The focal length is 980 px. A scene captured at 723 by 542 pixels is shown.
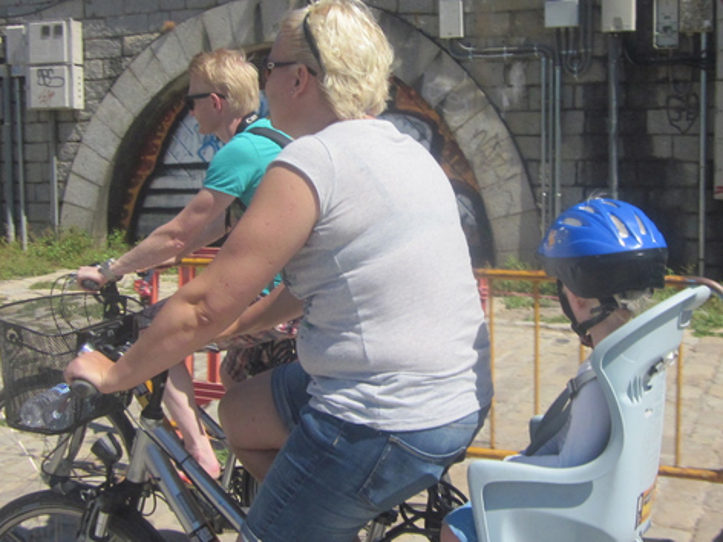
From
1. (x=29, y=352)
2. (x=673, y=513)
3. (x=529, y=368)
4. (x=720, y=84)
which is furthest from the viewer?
(x=720, y=84)

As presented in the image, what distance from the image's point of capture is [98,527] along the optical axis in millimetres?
2619

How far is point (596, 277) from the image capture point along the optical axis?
208 centimetres

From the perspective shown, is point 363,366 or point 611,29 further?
point 611,29

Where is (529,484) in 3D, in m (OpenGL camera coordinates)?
(0.34, -0.43, -1.97)

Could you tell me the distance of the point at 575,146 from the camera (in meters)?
9.02

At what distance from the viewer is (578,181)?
907 cm

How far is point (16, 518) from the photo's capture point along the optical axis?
9.00ft

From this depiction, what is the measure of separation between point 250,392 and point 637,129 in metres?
6.92

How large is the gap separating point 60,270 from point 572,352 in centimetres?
673

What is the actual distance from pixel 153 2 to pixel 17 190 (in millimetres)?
3065

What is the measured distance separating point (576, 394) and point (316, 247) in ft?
2.07

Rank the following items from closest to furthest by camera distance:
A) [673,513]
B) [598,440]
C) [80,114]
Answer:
1. [598,440]
2. [673,513]
3. [80,114]

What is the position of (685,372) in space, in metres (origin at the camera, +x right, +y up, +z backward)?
(2.15, -0.68, -6.42)

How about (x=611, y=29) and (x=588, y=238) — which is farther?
(x=611, y=29)

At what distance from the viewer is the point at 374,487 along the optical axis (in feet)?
7.00

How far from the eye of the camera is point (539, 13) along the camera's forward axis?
908 centimetres

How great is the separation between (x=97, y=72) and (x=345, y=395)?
409 inches

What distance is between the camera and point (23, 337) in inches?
122

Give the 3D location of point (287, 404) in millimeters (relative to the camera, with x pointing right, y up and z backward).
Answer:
(-192, -348, -2568)

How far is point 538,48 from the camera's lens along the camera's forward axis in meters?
9.03

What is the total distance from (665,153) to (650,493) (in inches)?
280

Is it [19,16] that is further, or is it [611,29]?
[19,16]
